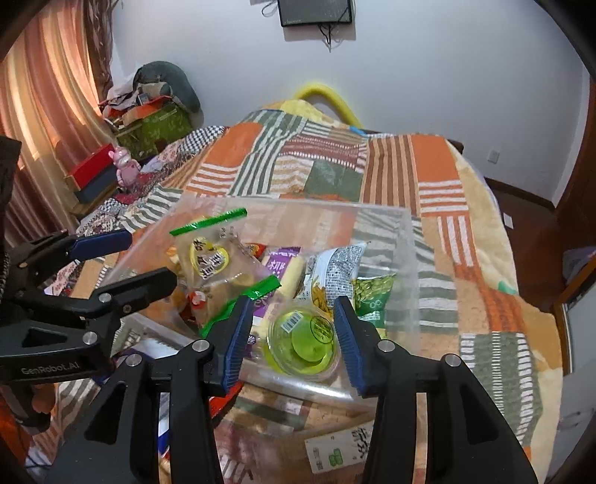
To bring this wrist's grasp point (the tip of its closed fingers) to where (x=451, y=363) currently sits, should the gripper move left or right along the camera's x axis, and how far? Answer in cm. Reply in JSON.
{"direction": "right", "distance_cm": 5.4}

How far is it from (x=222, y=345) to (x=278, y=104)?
78.9 cm

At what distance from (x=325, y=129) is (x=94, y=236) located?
0.66 m

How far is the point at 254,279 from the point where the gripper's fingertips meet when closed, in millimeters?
59

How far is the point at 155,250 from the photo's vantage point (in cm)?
22.0

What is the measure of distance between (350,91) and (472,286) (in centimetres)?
135.8

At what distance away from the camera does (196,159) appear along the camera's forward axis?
0.57m

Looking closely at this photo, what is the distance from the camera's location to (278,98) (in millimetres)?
1264

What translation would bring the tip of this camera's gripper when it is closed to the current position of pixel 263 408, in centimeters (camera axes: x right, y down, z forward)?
(-2.2, 8.7, 1.5)

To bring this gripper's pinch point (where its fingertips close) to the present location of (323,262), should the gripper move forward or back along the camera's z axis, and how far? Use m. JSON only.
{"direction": "forward", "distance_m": 0.061}

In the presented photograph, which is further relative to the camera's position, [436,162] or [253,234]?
[436,162]

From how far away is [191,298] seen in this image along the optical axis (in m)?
0.17

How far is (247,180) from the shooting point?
0.50 m

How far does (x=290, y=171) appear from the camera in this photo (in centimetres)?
45.9

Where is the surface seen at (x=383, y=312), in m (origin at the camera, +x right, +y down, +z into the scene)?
(0.070, 0.050, 0.162)

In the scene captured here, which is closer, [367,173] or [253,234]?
[253,234]

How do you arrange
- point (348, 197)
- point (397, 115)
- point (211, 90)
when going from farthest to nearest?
point (211, 90)
point (397, 115)
point (348, 197)

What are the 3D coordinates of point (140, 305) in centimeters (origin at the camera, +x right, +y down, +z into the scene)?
(-7.7, 3.0, 9.8)

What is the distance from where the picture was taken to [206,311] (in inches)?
6.64

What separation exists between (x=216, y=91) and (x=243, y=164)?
123.3 cm

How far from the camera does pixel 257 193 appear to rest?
0.47 meters

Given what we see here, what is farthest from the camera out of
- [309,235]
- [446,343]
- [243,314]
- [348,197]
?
[348,197]

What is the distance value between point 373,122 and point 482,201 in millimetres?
1143

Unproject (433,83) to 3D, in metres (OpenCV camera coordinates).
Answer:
(0.825, -0.957, 0.887)

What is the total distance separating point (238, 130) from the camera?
0.60m

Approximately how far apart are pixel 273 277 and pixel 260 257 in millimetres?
68

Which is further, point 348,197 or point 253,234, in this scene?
point 348,197
